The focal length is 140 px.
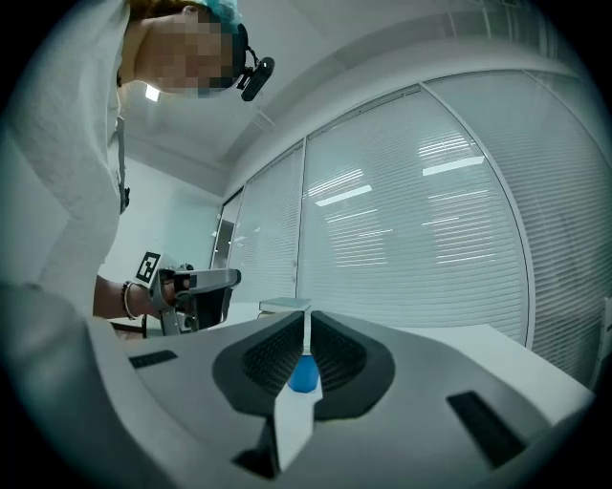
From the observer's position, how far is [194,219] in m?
2.10

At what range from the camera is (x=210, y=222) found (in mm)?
2290

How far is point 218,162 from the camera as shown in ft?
8.37

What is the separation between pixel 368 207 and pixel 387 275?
34.2cm

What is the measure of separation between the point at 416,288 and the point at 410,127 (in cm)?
88.0

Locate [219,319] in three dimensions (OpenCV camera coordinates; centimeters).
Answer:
(-15.6, 14.5, 22.0)

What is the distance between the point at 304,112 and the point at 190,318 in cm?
209.8

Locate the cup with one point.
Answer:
(304, 375)

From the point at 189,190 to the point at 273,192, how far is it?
1.95 metres

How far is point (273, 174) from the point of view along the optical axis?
142.7cm

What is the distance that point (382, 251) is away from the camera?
0.59 metres

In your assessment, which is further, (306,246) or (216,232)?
(216,232)

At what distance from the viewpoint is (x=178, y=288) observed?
0.628 ft

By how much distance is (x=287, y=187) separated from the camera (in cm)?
118.6

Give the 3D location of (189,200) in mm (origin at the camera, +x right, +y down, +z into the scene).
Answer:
(-2015, -698, 2074)

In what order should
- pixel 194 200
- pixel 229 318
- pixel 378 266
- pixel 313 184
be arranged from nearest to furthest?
pixel 229 318, pixel 378 266, pixel 313 184, pixel 194 200

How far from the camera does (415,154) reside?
0.57m

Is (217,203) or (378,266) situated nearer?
(378,266)
